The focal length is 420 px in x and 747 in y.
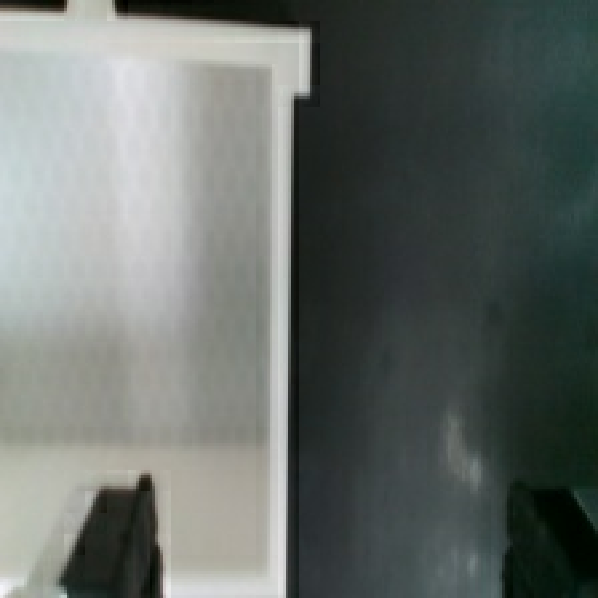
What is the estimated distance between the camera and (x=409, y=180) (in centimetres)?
14.4

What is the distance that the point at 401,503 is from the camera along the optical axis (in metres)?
0.165

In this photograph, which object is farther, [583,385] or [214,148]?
[583,385]

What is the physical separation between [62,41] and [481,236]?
0.427ft

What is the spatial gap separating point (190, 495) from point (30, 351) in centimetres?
6.3

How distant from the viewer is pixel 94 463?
149 millimetres

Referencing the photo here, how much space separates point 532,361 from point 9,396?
7.42 inches

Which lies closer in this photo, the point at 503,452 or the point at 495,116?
the point at 495,116

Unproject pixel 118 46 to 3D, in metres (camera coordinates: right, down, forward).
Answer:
(-0.040, -0.030, 0.092)

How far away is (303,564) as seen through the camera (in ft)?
0.548

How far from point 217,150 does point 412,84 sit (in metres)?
0.065

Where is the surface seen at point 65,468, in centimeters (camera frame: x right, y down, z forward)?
(-8.2, 3.4, 14.6)

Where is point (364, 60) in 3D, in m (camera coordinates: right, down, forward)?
(0.020, -0.043, 0.137)

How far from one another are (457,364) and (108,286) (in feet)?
0.410

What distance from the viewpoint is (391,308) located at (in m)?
0.151

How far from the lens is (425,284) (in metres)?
0.151

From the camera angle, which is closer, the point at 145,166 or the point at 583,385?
the point at 145,166

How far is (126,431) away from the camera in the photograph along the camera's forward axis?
0.497 ft

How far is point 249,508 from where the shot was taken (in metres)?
0.135

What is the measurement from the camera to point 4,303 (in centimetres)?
14.2

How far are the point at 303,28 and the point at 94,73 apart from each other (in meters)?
0.066
